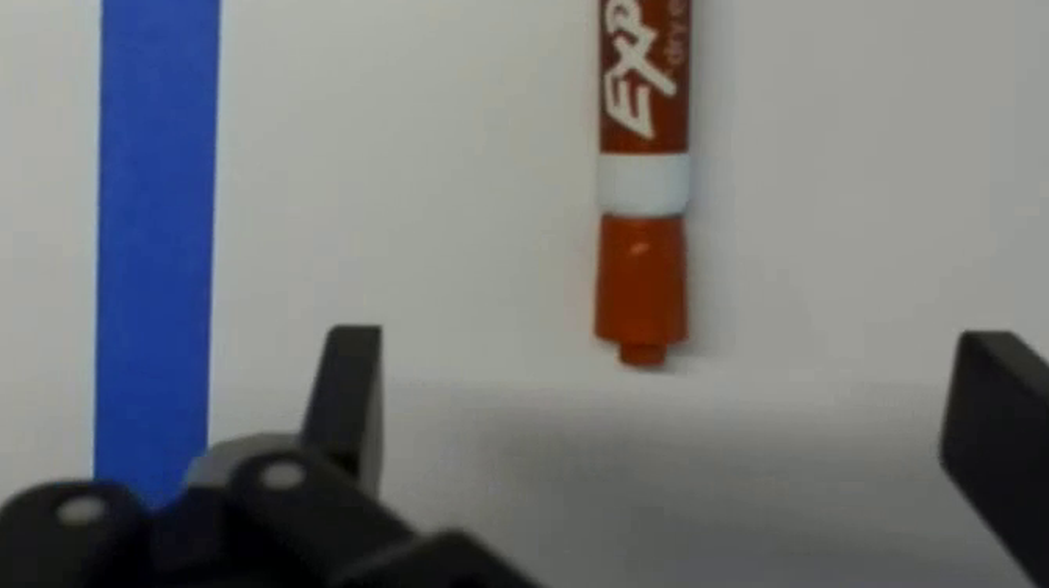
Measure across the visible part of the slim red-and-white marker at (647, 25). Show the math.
True span ≈ 1.7 cm
Edges: (600, 25), (692, 25)
Span in the image = 692 − 600 = 92 px
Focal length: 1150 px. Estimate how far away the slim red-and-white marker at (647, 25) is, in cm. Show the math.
Depth = focal length × true span / span in the image = 1150 × 1.7 / 92 = 21.2 cm
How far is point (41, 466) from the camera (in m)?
0.243
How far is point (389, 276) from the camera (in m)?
0.230
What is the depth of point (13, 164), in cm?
23.3
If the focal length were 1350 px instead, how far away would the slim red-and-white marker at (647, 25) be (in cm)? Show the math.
Depth = focal length × true span / span in the image = 1350 × 1.7 / 92 = 24.9 cm
